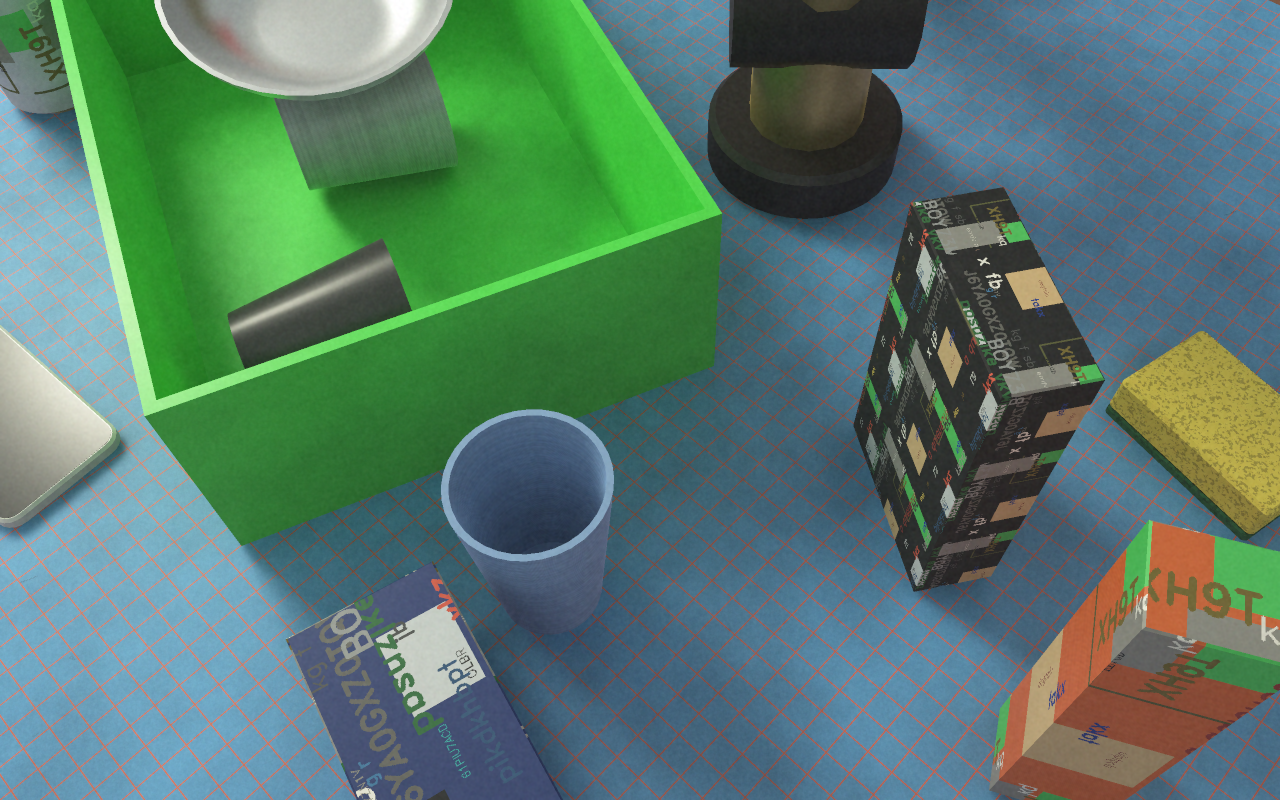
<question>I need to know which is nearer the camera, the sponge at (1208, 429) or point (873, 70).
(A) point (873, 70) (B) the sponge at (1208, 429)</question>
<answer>(B) the sponge at (1208, 429)</answer>
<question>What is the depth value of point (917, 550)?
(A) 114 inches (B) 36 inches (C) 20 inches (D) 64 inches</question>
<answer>(C) 20 inches</answer>
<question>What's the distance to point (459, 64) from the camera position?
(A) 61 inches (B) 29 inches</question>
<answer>(B) 29 inches</answer>
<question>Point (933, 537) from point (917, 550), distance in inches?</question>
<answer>1 inch</answer>
